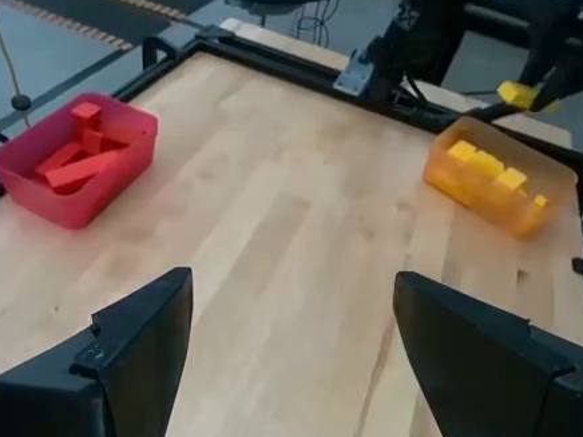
The true width of the red bin located at (71,209) is 18.8 centimeters.
